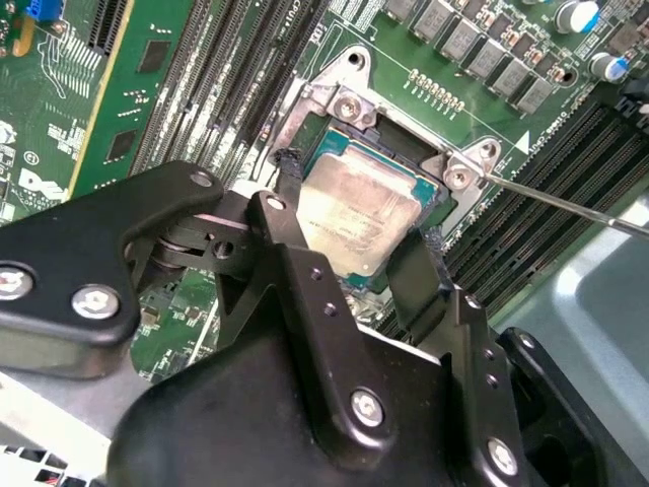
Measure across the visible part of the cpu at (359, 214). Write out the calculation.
True size ≈ 4.2 cm
Edges: (303, 184), (402, 237)
Size in the image = √((402 − 303)² + (237 − 184)²) = 112 px
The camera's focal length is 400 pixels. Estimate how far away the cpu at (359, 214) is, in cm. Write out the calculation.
Depth = focal length × true size / size in the image = 400 × 4.2 / 112 = 15.0 cm
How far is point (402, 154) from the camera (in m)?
0.142
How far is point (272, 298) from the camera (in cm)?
8.7
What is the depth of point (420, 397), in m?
0.080
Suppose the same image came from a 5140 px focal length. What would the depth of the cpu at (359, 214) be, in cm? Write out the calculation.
Depth = focal length × true size / size in the image = 5140 × 4.2 / 112 = 192.8 cm
